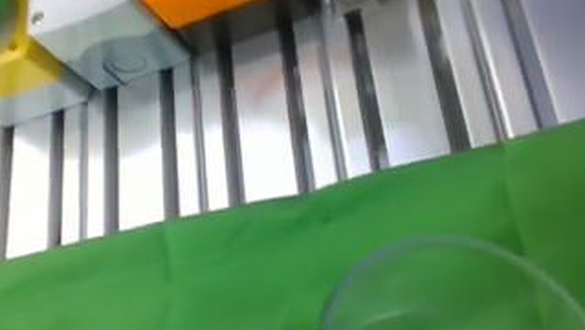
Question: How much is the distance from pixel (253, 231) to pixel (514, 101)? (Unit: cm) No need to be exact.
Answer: 14 cm

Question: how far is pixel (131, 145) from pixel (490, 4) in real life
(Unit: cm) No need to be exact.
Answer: 21 cm

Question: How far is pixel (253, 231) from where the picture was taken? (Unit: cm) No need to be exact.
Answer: 42 cm

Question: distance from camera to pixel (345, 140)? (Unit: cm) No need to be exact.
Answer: 43 cm

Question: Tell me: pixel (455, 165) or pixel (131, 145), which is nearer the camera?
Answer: Pixel (455, 165)

